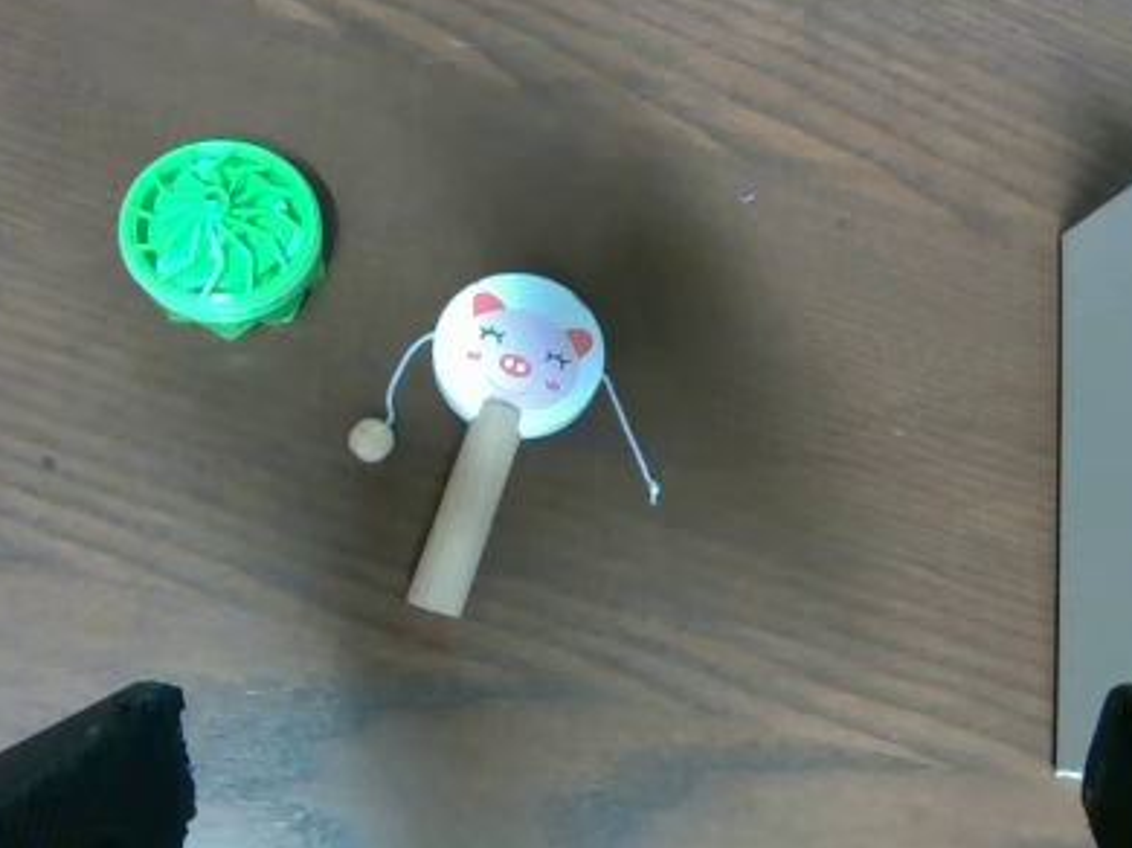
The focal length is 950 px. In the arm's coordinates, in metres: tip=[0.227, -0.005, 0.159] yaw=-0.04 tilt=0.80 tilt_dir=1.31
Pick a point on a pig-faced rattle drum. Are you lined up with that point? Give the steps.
Pig-faced rattle drum: pixel (518, 344)
Where the gripper would land if it went straight down: (480, 718)
Offset right in the image ~ 0.004 m
Offset up in the image ~ 0.104 m
Image right, in the arm's axes = (cos(yaw), sin(yaw)) = (cos(-0.04), sin(-0.04)) = (0.999, -0.040)
Image up, in the arm's axes = (-sin(yaw), cos(yaw)) = (0.040, 0.999)
Move = offset right * image right + offset up * image up = 0.004 * (0.999, -0.040) + 0.104 * (0.040, 0.999) = (0.008, 0.104) m
Target = tip + move = (0.227, -0.005) + (0.008, 0.104) = (0.235, 0.099) m
Length of the move = sqrt(0.008**2 + 0.104**2) = 0.104 m
Lined up (within 0.02 m)? 0.104 >= 0.02, so no
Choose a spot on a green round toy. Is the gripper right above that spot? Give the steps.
Green round toy: pixel (222, 210)
Where the gripper would land if it went straight down: (480, 718)
Offset right in the image ~ -0.078 m
Offset up in the image ~ 0.128 m
Image right, in the arm's axes = (cos(yaw), sin(yaw)) = (cos(-0.04), sin(-0.04)) = (0.999, -0.040)
Image up, in the arm's axes = (-sin(yaw), cos(yaw)) = (0.040, 0.999)
Move = offset right * image right + offset up * image up = -0.078 * (0.999, -0.040) + 0.128 * (0.040, 0.999) = (-0.073, 0.131) m
Target = tip + move = (0.227, -0.005) + (-0.073, 0.131) = (0.154, 0.126) m
Length of the move = sqrt((-0.073)**2 + 0.131**2) = 0.150 m
Lined up (within 0.02 m)? 0.150 >= 0.02, so no
